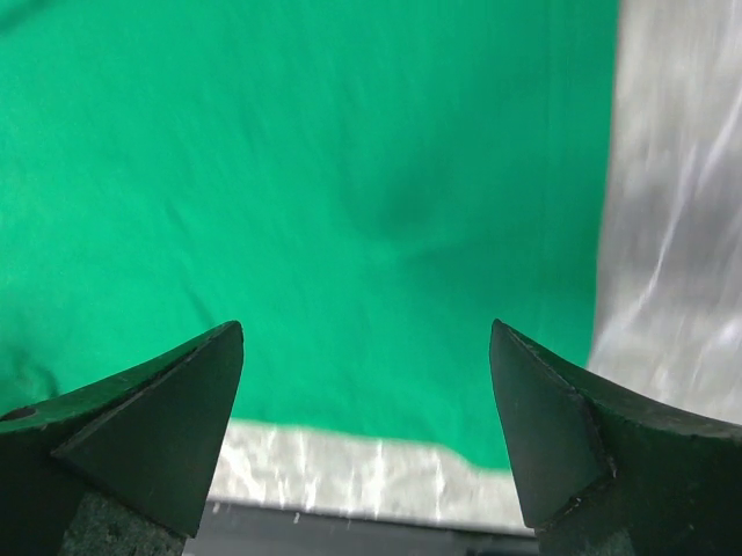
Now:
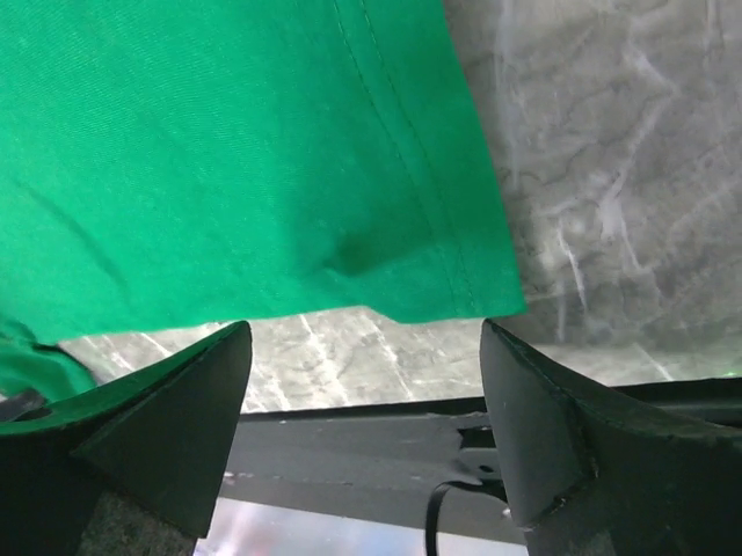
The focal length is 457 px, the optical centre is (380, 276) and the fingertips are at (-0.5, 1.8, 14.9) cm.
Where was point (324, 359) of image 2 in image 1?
[377, 475]
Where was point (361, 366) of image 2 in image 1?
[408, 487]
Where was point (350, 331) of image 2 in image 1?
[416, 461]
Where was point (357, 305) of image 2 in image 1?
[433, 442]
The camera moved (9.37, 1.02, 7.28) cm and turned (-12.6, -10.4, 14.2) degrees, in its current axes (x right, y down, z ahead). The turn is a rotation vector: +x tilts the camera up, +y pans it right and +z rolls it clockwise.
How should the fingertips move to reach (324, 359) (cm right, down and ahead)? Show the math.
Match in image 1: (377, 475)
Lens distortion: small
With the camera's turn undone = (377, 475) rotated by (12.6, 10.4, -14.2) degrees = (493, 353)
Disparity in x = 493 − 324 = 169 px
Pixels from centre = 493 − 380 = 113 px
Depth = (focal length × move right − pixels from centre × move ahead) / disparity = (457 × 9.37 − 113 × 7.28) / 169 = (4282.09 − 822.64) / 169 = 3459.45 / 169 = 20.5 cm
Right of the camera = (x − centre x) × depth / focal length = (324 − 380) × 20.5 / 457 = -2.5 cm
Down from the camera = (y − centre y) × depth / focal length = (359 − 276) × 20.5 / 457 = 3.7 cm
From the fingertips = (right, down, depth) − fingertips = (-2.5, 3.7, 20.5) − (-0.5, 1.8, 14.9) = (-2.0, 1.9, 5.6) cm
Between the fingers? no
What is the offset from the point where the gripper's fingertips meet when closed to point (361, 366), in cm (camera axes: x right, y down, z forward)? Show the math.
Match in image 1: (408, 487)
Lens distortion: small
With the camera's turn undone = (408, 487) rotated by (12.6, 10.4, -14.2) degrees = (525, 358)
Disparity in x = 525 − 361 = 164 px
Pixels from centre = 525 − 380 = 145 px
Depth = (focal length × move right − pixels from centre × move ahead) / disparity = (457 × 9.37 − 145 × 7.28) / 164 = (4282.09 − 1055.6) / 164 = 3226.49 / 164 = 19.7 cm
Right of the camera = (x − centre x) × depth / focal length = (361 − 380) × 19.7 / 457 = -0.8 cm
Down from the camera = (y − centre y) × depth / focal length = (366 − 276) × 19.7 / 457 = 3.9 cm
From the fingertips = (right, down, depth) − fingertips = (-0.8, 3.9, 19.7) − (-0.5, 1.8, 14.9) = (-0.3, 2.1, 4.8) cm
Between the fingers? no
